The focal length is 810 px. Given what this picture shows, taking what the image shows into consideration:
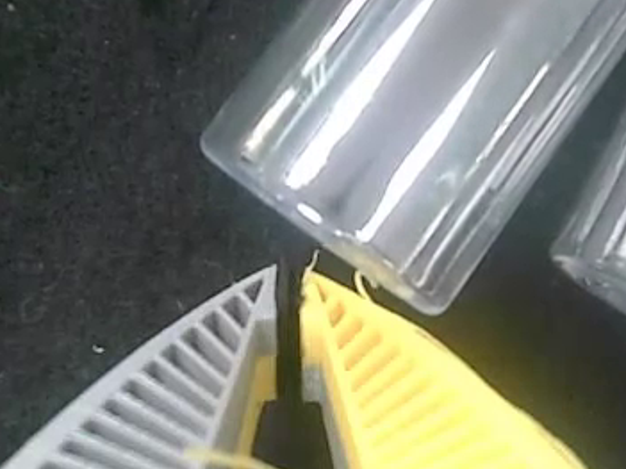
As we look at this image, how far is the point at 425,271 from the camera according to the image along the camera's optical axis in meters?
0.128

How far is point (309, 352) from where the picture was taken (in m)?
0.122

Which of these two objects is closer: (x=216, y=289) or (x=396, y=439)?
(x=396, y=439)

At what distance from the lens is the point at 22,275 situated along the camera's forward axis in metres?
0.140

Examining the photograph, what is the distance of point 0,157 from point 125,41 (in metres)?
0.028

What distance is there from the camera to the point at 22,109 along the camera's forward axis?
0.140 meters

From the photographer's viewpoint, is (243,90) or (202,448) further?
(243,90)

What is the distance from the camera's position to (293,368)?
0.434ft

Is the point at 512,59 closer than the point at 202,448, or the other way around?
the point at 202,448

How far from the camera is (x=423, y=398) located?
10.5 cm

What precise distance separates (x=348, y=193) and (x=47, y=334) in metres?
0.056

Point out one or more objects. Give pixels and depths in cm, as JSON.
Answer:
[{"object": "paired bottles", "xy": [480, 25], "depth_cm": 12.4}]

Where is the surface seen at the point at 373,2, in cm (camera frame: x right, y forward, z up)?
(1.0, 12.8, 3.7)

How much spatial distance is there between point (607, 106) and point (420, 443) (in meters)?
0.071

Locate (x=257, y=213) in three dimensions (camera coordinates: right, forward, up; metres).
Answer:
(-0.009, 0.138, 0.004)

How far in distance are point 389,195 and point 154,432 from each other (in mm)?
49

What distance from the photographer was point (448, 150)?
12.5cm

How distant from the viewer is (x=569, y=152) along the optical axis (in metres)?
0.136
